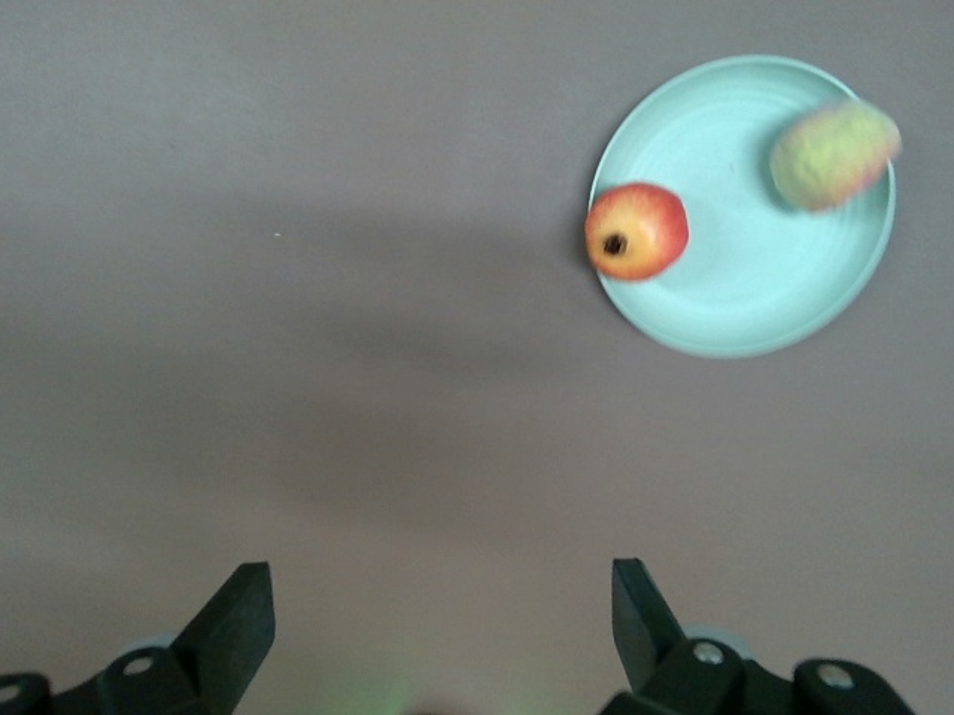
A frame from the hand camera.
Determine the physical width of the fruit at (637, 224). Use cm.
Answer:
Approximately 7.6 cm
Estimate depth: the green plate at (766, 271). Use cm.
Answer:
Approximately 47.1 cm
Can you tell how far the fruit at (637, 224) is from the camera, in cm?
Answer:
Approximately 42.1 cm
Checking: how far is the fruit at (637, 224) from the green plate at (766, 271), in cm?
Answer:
Approximately 13.3 cm
